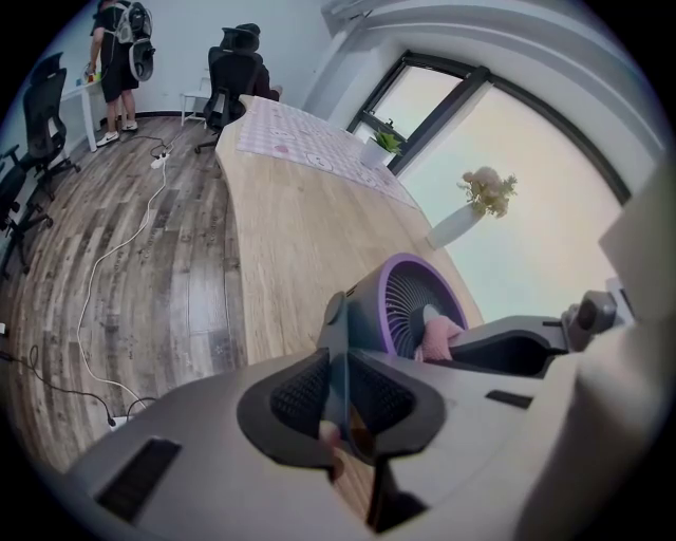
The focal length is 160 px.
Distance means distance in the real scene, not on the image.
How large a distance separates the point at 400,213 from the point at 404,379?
50.7 cm

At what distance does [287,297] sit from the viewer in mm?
167

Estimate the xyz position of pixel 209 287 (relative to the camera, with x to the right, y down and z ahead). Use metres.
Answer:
(-0.679, 0.093, 0.716)

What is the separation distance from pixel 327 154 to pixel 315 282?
453 millimetres

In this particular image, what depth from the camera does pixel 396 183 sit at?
68.3 cm

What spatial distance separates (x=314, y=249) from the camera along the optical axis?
0.219m

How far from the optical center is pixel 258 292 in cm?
15.4

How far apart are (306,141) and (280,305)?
52.9 centimetres

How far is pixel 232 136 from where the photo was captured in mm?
262

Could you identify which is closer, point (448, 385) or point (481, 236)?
point (448, 385)

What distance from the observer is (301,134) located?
1.448ft

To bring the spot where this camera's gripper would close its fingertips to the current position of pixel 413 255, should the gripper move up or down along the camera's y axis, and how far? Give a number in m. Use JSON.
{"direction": "up", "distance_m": 0.070}

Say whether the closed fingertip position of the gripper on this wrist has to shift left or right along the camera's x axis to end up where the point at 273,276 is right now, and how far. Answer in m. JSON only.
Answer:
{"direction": "left", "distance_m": 0.079}

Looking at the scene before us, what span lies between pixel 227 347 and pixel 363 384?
81.6 centimetres

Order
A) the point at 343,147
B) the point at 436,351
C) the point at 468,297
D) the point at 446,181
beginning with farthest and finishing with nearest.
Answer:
the point at 446,181, the point at 343,147, the point at 468,297, the point at 436,351

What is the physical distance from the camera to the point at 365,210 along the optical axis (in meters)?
0.356

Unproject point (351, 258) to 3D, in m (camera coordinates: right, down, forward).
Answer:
(0.022, -0.019, 0.249)

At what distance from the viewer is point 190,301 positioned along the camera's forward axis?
0.630 meters

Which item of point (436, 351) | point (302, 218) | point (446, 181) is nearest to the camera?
point (436, 351)

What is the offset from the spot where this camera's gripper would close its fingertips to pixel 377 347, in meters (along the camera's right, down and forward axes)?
(0.022, 0.004, 0.000)

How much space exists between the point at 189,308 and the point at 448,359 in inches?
38.24

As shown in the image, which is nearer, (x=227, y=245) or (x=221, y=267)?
(x=221, y=267)

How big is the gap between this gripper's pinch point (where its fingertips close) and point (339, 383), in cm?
3.1

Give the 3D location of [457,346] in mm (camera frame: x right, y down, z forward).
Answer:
(89, 56, 95)

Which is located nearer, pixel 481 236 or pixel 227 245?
pixel 481 236

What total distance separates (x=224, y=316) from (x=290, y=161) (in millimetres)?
768

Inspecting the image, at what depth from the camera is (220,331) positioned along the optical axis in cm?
64.6
